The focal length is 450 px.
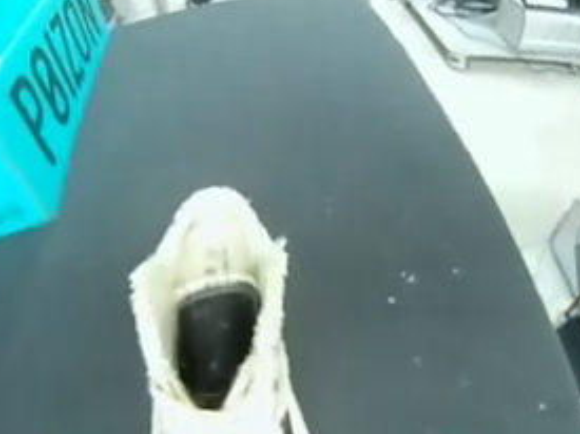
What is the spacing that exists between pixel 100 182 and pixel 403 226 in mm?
299

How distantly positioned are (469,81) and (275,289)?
176.0cm

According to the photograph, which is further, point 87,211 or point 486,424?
point 87,211

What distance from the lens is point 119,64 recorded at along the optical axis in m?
0.577

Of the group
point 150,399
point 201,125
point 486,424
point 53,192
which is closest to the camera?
point 486,424

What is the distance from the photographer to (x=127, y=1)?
4.316 feet

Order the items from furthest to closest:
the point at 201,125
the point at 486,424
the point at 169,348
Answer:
1. the point at 201,125
2. the point at 486,424
3. the point at 169,348

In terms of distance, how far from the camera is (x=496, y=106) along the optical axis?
5.209 feet

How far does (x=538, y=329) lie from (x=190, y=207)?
0.281 meters

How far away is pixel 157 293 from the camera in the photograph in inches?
9.46

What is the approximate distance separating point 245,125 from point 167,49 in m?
0.229

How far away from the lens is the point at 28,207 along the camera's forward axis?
1.251 feet

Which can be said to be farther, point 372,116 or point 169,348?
point 372,116

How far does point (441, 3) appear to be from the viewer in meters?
1.990

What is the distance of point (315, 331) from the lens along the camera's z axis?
31.0 cm

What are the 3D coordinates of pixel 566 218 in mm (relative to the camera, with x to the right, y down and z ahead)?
(687, -26, 967)

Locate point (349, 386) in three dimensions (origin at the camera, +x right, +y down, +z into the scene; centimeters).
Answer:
(4.0, 11.3, 28.3)

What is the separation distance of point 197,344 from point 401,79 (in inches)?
15.37

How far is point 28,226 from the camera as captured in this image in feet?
1.314

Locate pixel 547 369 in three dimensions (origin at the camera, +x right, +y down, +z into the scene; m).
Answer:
(0.190, 0.104, 0.274)

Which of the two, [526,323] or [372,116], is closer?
[526,323]

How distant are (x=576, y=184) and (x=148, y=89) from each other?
1.413m

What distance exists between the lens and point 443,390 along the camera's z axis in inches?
10.78
